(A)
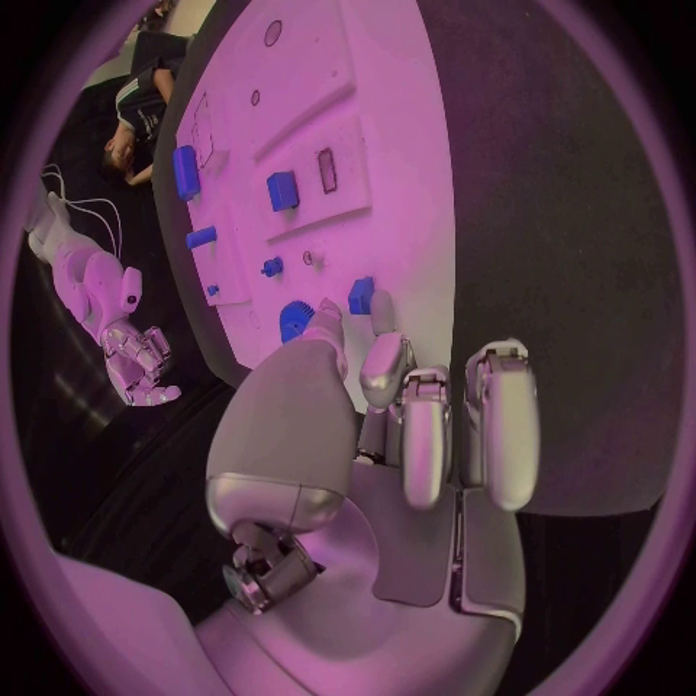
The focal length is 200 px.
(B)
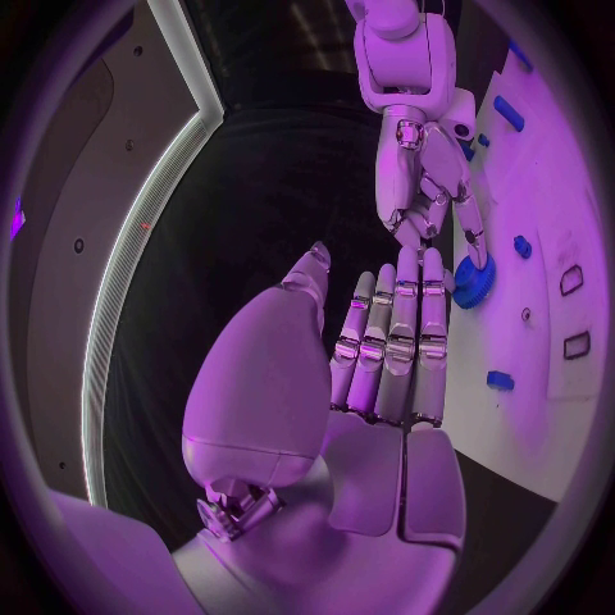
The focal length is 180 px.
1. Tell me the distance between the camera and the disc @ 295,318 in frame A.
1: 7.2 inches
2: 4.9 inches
1: 7.2 inches
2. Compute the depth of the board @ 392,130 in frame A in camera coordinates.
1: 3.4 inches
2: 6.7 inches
1: 3.4 inches
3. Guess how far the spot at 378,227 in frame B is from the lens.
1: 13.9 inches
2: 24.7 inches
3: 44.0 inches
2: 24.7 inches
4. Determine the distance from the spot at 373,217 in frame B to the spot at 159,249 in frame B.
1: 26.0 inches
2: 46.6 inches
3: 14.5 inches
2: 46.6 inches
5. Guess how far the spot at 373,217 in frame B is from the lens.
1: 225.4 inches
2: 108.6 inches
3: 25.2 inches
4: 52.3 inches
3: 25.2 inches
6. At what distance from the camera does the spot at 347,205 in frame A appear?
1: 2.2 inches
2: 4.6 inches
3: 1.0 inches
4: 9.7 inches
2: 4.6 inches
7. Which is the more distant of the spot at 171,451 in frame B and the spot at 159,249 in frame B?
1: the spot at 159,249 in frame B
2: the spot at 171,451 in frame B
1: the spot at 159,249 in frame B
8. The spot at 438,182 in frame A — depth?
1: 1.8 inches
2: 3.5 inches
2: 3.5 inches
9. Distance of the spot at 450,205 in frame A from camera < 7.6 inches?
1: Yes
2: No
1: Yes
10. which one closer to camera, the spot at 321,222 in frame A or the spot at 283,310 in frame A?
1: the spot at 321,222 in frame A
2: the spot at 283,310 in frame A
1: the spot at 321,222 in frame A
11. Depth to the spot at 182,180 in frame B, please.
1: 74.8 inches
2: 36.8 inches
2: 36.8 inches
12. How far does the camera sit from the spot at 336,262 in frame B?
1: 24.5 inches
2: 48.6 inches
1: 24.5 inches
